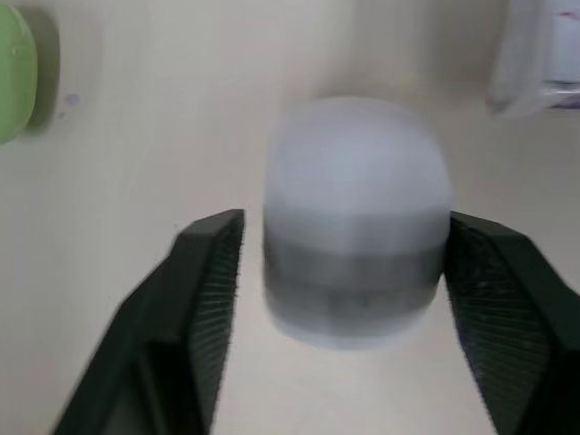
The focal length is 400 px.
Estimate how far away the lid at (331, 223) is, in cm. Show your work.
True size ~ 4.0 cm
Opposite edges: (264, 223), (450, 223)
Size in pixels = 450 - 264 = 186 px
Distance = focal length * true size / size in pixels = 400 * 4.0 / 186 = 8.6 cm
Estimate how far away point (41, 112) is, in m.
0.160
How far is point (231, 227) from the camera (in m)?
0.083
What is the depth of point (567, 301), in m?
0.062
